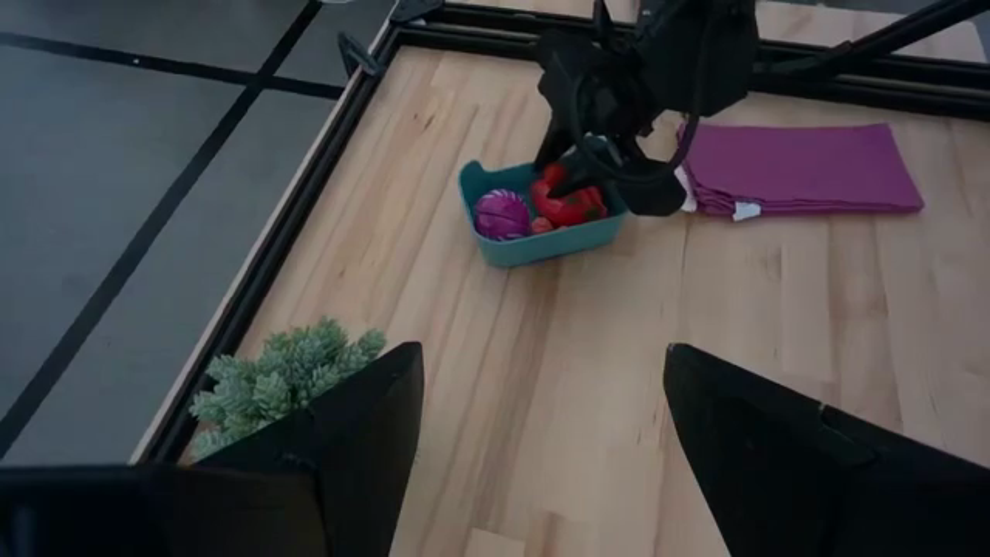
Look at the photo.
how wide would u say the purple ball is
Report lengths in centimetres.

About 5 cm.

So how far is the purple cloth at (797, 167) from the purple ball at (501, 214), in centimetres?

About 32 cm.

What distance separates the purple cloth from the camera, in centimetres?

About 52 cm.

